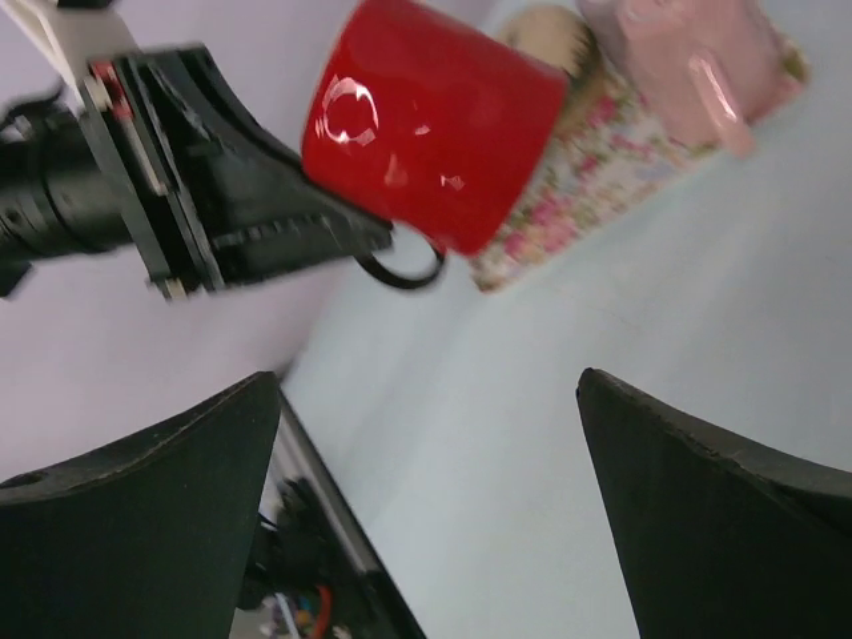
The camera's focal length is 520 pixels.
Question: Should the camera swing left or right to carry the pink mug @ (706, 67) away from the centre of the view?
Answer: left

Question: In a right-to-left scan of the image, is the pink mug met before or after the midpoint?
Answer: before

